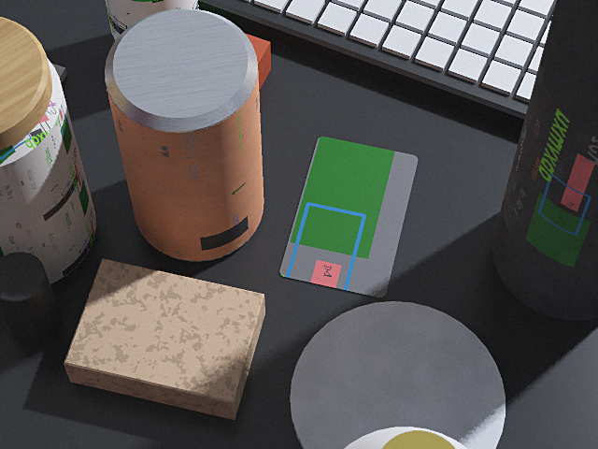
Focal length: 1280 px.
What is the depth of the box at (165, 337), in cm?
59.6
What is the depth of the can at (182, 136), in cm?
58.2
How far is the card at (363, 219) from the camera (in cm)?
64.6
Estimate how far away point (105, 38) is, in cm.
70.9
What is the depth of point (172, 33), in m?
0.556
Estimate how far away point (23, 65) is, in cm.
53.3
